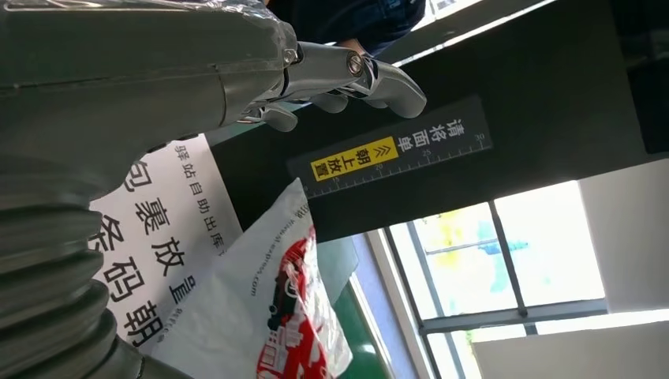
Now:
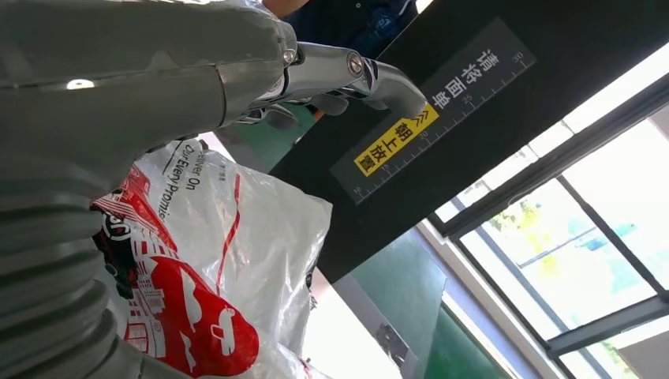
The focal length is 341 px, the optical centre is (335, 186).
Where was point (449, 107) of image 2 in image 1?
[409, 153]
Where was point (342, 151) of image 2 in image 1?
[303, 151]
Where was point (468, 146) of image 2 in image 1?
[411, 191]
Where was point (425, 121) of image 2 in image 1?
[385, 155]
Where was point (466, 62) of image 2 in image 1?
[437, 122]
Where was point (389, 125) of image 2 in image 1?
[352, 145]
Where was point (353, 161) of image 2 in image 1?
[309, 163]
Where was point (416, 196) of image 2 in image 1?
[354, 214]
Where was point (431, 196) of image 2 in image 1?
[366, 219]
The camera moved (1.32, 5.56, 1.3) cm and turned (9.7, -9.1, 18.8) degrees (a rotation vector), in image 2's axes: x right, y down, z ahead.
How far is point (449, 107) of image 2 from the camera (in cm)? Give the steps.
In image 1: (409, 153)
Lens distortion: small
Without the rotation = (409, 153) rotated by (-9.7, 9.1, -18.8) degrees = (461, 178)
Shift in y = 178 - 107 = 71 px
Pixels from centre = 178 - 186 = -8 px
Depth = (focal length * move down - pixels from centre * move ahead) / shift = (341 * 5.56 - (-8) * 1.3) / 71 = (1895.96 - (-10.4)) / 71 = 1906.36 / 71 = 26.9 cm
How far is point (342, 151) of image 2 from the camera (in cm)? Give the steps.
In image 1: (303, 151)
Lens distortion: small
Without the rotation = (303, 151) rotated by (-9.7, 9.1, -18.8) degrees = (356, 211)
Shift in y = 211 - 151 = 60 px
Pixels from centre = 211 - 186 = 25 px
Depth = (focal length * move down - pixels from centre * move ahead) / shift = (341 * 5.56 - 25 * 1.3) / 60 = (1895.96 - 32.5) / 60 = 1863.46 / 60 = 31.1 cm
